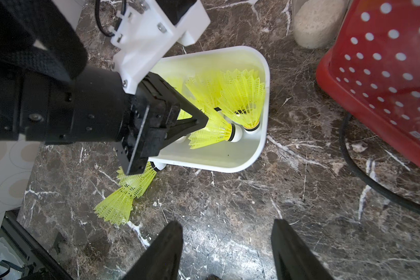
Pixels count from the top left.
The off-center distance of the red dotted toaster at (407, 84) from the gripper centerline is 5.3 inches right.
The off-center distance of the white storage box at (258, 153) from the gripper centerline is 1.4 inches right.
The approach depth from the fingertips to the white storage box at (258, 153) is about 4.4 inches.
